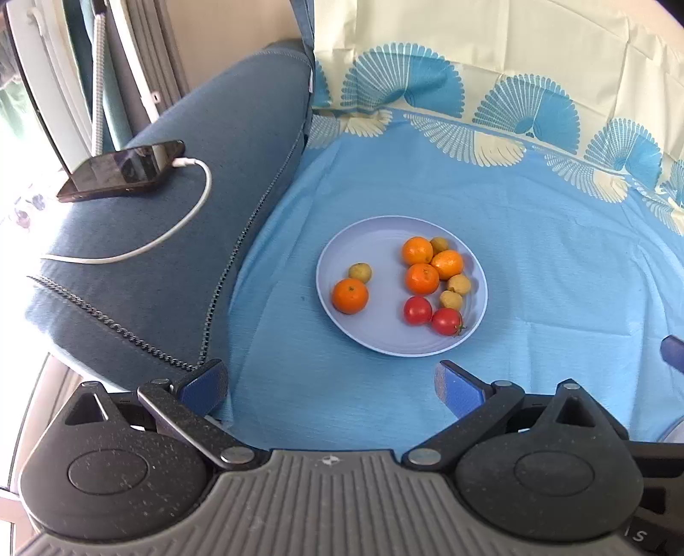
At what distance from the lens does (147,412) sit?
0.270 feet

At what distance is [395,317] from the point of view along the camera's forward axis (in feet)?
1.086

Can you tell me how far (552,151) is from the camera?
1.714 feet

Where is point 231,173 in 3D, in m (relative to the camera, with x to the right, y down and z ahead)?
(-0.115, -0.127, 0.329)

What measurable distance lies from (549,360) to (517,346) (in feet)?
0.151

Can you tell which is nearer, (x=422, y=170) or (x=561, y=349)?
(x=561, y=349)

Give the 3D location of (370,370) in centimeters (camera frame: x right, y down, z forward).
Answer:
(3.5, 8.2, 30.3)

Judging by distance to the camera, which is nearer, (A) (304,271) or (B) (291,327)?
(B) (291,327)

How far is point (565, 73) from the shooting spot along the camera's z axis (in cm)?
41.1

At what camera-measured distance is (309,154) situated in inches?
20.83

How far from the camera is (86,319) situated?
181 mm

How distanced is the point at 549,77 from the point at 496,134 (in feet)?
0.633

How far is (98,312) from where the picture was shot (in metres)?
0.189

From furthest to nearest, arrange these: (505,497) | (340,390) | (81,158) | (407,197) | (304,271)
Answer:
(81,158)
(407,197)
(304,271)
(340,390)
(505,497)

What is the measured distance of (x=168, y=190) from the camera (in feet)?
0.836

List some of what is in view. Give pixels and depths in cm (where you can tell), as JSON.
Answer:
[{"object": "black smartphone", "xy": [122, 171], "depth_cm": 24.8}, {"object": "dark-blue zippered cushion", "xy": [171, 265], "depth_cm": 24.4}, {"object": "round pale-lilac plastic plate", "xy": [368, 334], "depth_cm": 32.0}, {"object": "light-blue bedsheet", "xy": [535, 240], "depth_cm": 39.5}, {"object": "white charging cable", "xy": [171, 231]}]

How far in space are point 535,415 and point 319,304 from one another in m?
0.280

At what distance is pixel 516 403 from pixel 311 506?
66 millimetres
